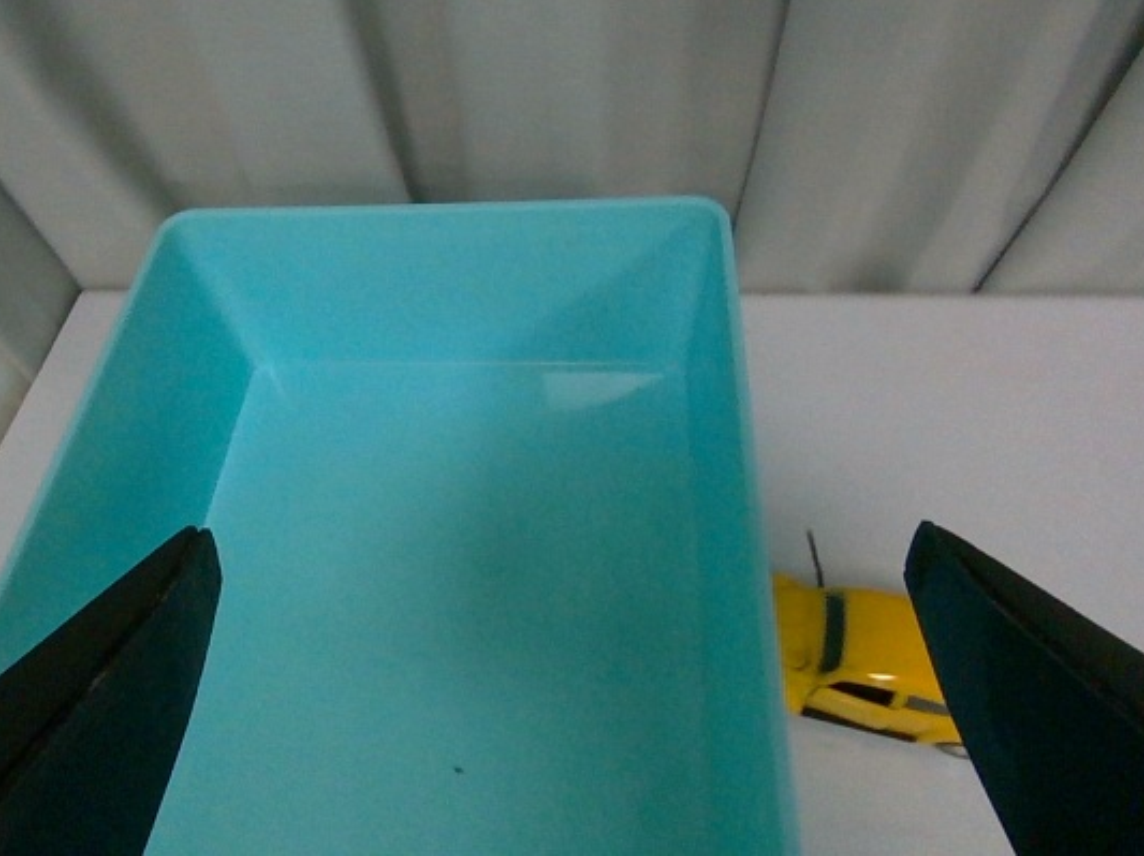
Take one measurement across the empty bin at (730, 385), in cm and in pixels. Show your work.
Actual size ≈ 23.9 cm
Edge pixels: (28, 527), (760, 527)
Size in the image = 760 - 28 = 732 px
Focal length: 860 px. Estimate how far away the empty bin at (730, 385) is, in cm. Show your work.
Depth = focal length * actual size / size in the image = 860 * 23.9 / 732 = 28.1 cm
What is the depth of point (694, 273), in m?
0.36
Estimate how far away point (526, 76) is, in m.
0.33
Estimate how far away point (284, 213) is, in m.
0.37
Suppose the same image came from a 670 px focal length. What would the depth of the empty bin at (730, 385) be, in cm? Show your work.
Depth = focal length * actual size / size in the image = 670 * 23.9 / 732 = 21.9 cm
